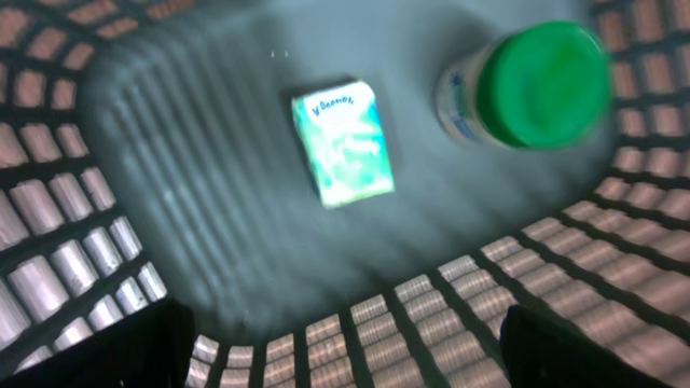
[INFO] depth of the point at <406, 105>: 259 mm.
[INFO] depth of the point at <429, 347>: 201 mm.
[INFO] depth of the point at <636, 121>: 254 mm.
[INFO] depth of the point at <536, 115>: 183 mm.
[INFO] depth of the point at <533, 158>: 279 mm.
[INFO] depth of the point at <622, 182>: 263 mm.
